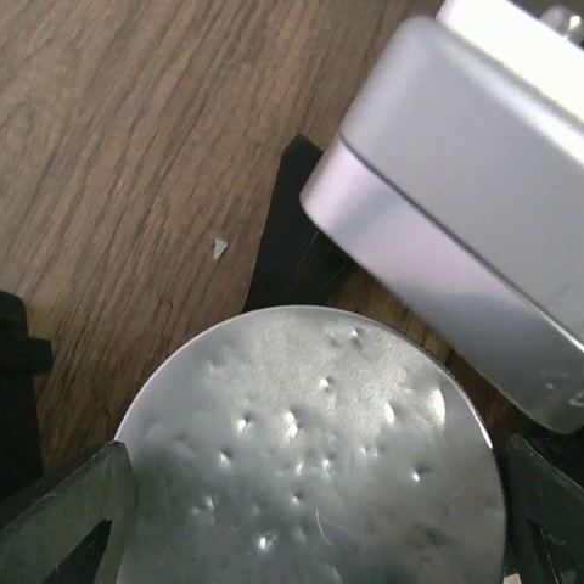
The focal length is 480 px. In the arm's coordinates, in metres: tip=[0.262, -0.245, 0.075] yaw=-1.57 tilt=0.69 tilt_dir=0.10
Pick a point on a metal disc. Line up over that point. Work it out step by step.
Metal disc: pixel (304, 449)
Where the gripper would land: (317, 469)
Offset right in the picture ≈ -0.002 m
Offset up in the picture ≈ 0.003 m
Picture right, in the arm's axes = (cos(yaw), sin(yaw)) = (cos(-1.57), sin(-1.57)) = (0.001, -1.000)
Picture up, in the arm's axes = (-sin(yaw), cos(yaw)) = (1.000, 0.001)
Move = offset right × picture right + offset up × picture up = -0.002 × (0.001, -1.000) + 0.003 × (1.000, 0.001) = (0.003, 0.002) m
Goal = tip + move = (0.262, -0.245) + (0.003, 0.002) = (0.265, -0.243) m
Distance to move = √(0.003² + 0.002²) = 0.004 m
Lined up before moving (within 0.02 m)? 0.004 < 0.02, so yes
